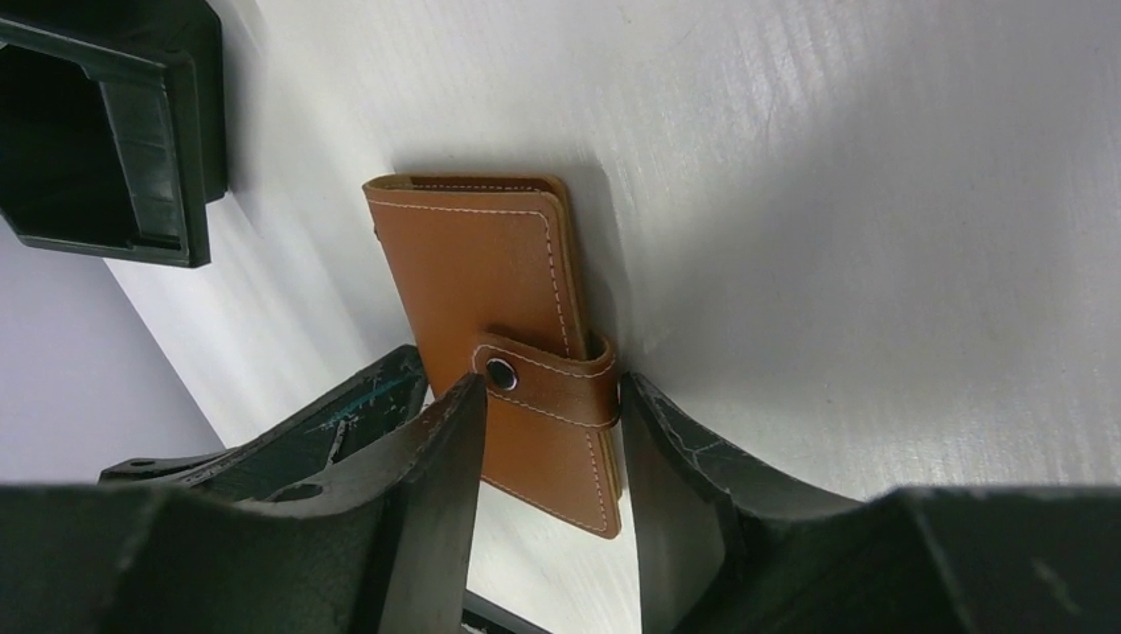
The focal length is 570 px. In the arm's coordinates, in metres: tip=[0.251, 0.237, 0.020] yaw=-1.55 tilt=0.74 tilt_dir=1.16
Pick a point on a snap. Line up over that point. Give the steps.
Snap: pixel (502, 374)
Going straight down, the gripper lands at: (551, 383)
Gap right in the image ≈ -0.016 m
Gap up in the image ≈ -0.005 m
Image right, in the arm's axes = (cos(yaw), sin(yaw)) = (cos(-1.55), sin(-1.55)) = (0.021, -1.000)
Image up, in the arm's axes = (-sin(yaw), cos(yaw)) = (1.000, 0.021)
Move = gap right * image right + gap up * image up = -0.016 * (0.021, -1.000) + (-0.005) * (1.000, 0.021) = (-0.005, 0.016) m
New position = tip + move = (0.251, 0.237) + (-0.005, 0.016) = (0.246, 0.253) m
Distance to move = sqrt((-0.005)^2 + 0.016^2) = 0.017 m
Already lined up (within 0.02 m)? 0.017 < 0.02, so yes
